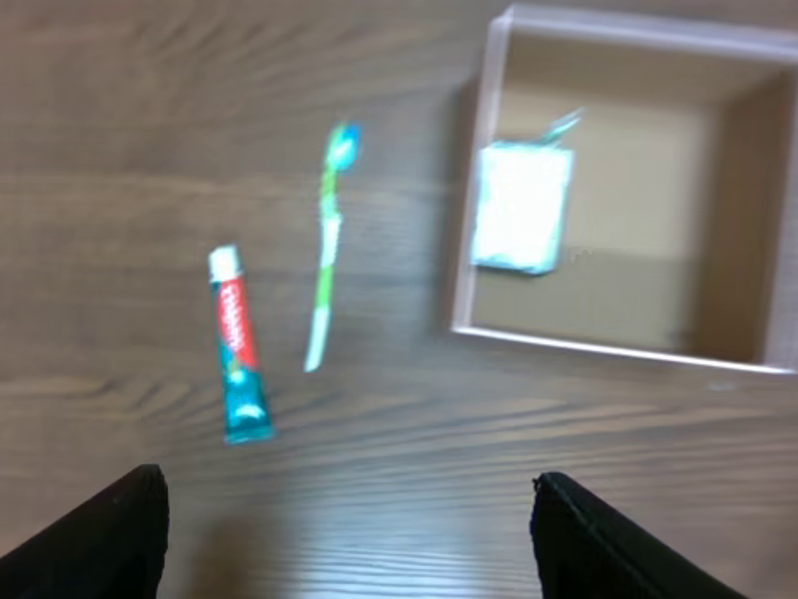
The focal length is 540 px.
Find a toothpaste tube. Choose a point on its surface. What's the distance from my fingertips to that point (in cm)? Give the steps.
Where the fingertips would meet: pixel (350, 492), depth ≈ 9.5 cm
Toothpaste tube: pixel (248, 425), depth ≈ 40.5 cm
Ahead = object depth − fingertip depth = 40.5 − 9.5 = 31.0 cm
Right of the fingertips ≈ -7.9 cm
Down from the fingertips ≈ 5.9 cm
Straight-line distance = √(ahead² + right² + down²) = √(31.0² + (-7.9)² + 5.9²) = 32.5 cm
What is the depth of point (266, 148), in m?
0.414
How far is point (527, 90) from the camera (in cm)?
40.2
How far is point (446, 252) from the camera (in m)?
0.408
